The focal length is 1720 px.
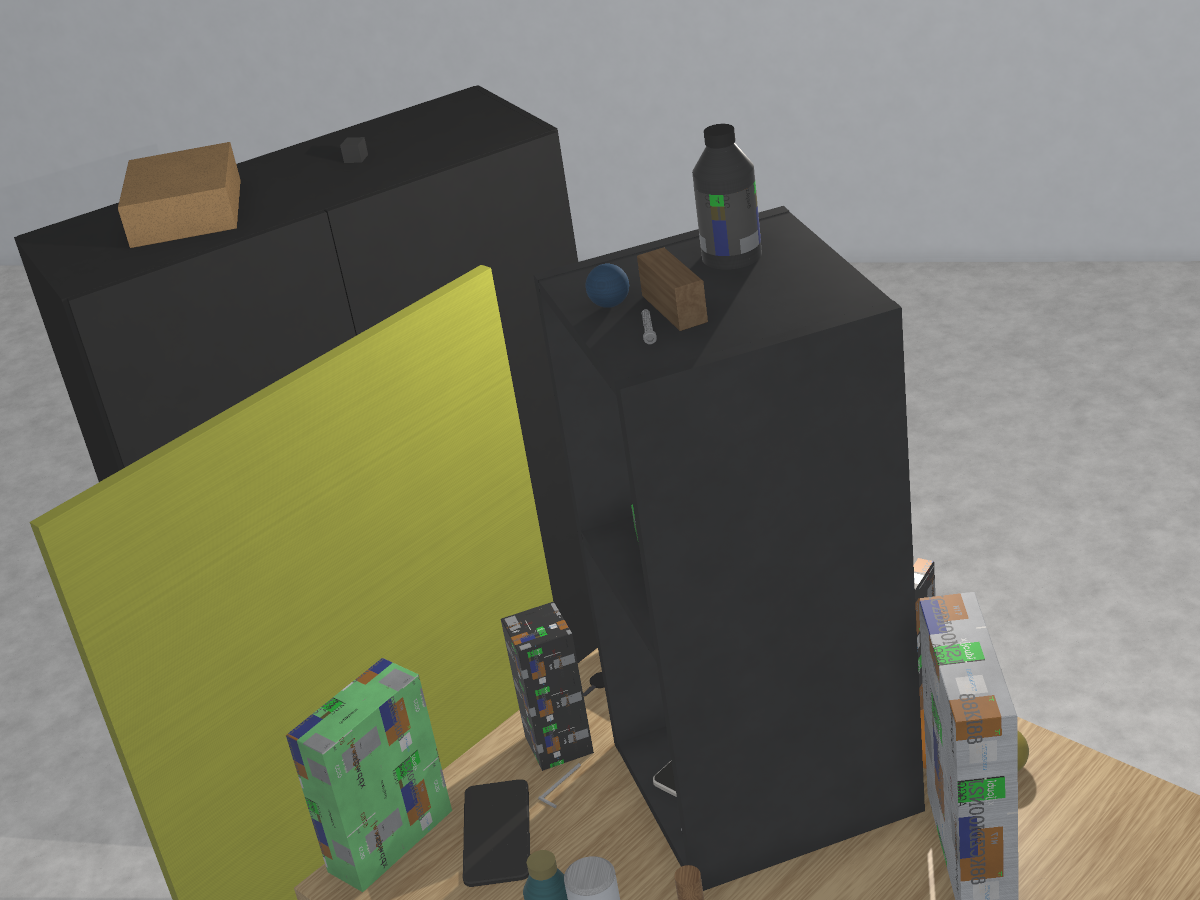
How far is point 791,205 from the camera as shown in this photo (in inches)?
195.30

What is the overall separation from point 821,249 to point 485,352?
793 millimetres

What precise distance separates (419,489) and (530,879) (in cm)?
75.5

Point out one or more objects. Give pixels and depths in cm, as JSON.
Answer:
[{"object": "ball", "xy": [607, 285], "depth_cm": 166.3}, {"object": "bolt", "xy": [648, 328], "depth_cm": 162.4}]

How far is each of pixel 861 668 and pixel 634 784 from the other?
0.38 m

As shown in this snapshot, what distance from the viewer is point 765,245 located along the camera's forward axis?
1760mm

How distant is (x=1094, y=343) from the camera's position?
4.45m

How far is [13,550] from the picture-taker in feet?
14.13

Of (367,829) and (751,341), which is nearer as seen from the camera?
(751,341)

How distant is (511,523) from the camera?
2571 millimetres

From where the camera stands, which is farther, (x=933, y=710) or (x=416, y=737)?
(x=416, y=737)

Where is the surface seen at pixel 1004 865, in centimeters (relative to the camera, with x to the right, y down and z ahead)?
(41.4, 42.5, 176.3)

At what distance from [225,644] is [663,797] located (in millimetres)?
619

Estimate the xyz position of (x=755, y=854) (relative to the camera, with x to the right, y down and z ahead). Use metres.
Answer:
(0.171, 0.446, 1.898)

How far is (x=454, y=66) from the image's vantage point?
4.99 m

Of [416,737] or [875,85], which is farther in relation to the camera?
[875,85]

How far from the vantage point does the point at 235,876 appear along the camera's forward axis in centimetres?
235.9

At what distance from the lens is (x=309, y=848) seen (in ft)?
8.04
